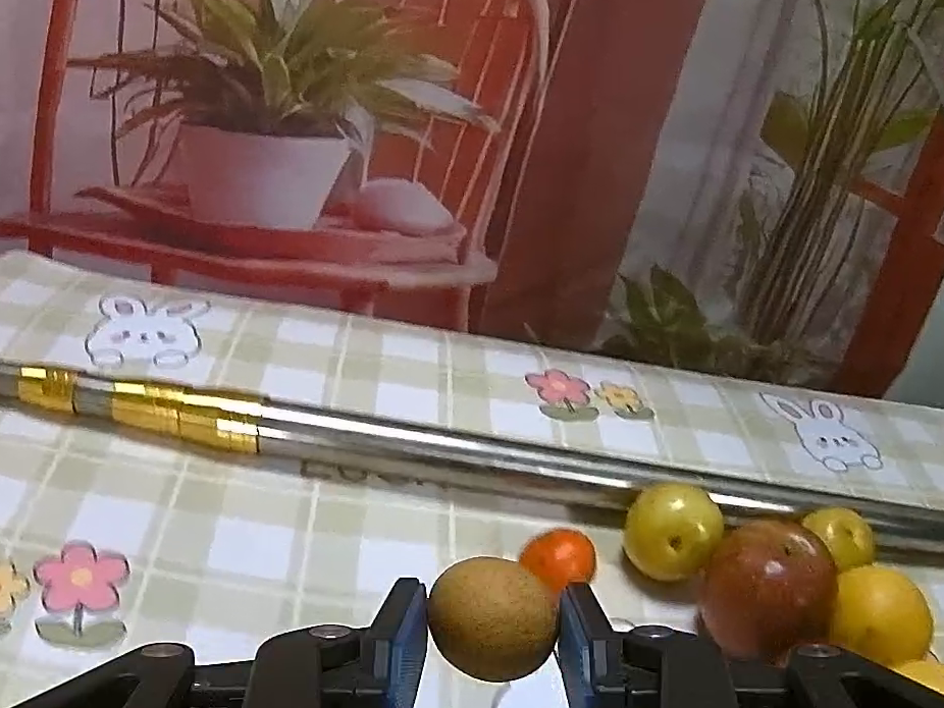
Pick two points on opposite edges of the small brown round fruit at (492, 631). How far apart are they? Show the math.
Actual size ≈ 2.6 cm
Endpoints: (492, 557), (492, 682)
Size in the image = 682 − 557 = 125 px
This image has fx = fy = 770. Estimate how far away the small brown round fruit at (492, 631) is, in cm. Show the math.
Depth = focal length × actual size ÷ size in the image = 770 × 2.6 ÷ 125 = 16.0 cm
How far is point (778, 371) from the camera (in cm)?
78.3
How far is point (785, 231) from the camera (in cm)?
68.8
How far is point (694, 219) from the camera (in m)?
0.676
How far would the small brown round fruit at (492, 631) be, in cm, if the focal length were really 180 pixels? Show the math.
Depth = focal length × actual size ÷ size in the image = 180 × 2.6 ÷ 125 = 3.7 cm
